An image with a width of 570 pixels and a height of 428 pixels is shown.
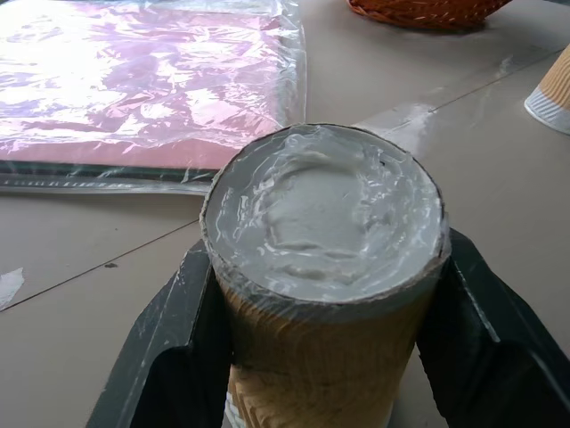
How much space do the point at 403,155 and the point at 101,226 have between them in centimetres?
15.0

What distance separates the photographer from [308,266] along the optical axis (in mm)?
63

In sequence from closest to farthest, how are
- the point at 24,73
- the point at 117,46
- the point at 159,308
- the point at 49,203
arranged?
1. the point at 159,308
2. the point at 49,203
3. the point at 24,73
4. the point at 117,46

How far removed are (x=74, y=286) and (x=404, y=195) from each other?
13.8 centimetres

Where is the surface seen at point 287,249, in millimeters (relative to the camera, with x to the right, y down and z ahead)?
(0, 6, 66)

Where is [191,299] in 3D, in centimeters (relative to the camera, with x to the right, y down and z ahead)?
(-1.7, 1.5, 6.5)

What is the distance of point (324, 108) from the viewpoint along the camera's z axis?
0.933 ft

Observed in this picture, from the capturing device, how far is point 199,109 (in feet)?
0.784

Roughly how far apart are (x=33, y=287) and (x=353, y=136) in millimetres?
142

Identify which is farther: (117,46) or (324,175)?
(117,46)

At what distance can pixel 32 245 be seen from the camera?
160 millimetres

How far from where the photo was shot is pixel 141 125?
0.718 feet

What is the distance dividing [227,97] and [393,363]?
22.5 cm

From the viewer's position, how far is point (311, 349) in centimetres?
6.3

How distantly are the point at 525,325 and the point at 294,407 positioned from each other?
0.157ft

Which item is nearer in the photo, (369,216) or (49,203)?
(369,216)

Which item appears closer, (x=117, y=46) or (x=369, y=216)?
(x=369, y=216)

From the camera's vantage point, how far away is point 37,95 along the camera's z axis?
0.242 m

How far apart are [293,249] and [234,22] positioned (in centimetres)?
37.7

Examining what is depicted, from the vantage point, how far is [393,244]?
0.066m

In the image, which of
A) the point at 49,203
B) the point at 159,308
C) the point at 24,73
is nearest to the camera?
the point at 159,308

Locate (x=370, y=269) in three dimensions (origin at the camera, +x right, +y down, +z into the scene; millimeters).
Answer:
(15, 10, 63)

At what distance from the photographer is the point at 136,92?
0.254m
